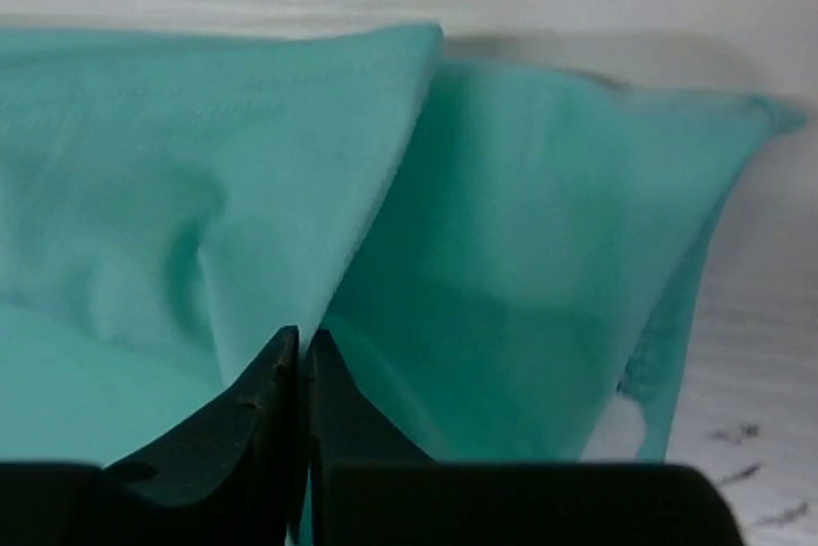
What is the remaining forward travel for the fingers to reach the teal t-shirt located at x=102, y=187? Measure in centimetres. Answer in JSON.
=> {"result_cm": 5.9}
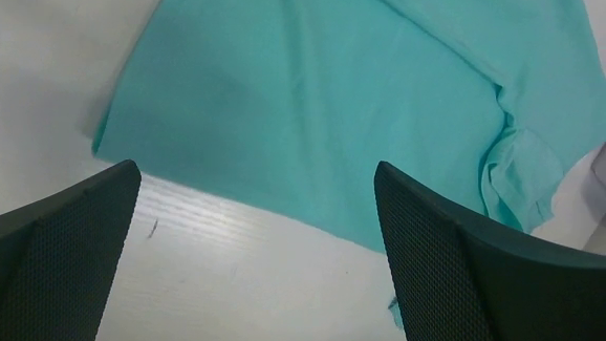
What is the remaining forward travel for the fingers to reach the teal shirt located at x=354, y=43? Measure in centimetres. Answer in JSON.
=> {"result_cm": 13.2}
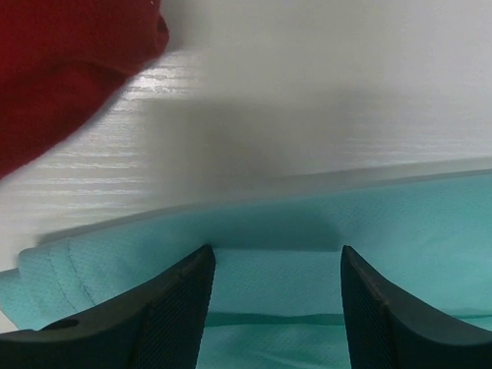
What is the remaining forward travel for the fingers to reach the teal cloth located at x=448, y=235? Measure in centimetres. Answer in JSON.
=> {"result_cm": 1.5}
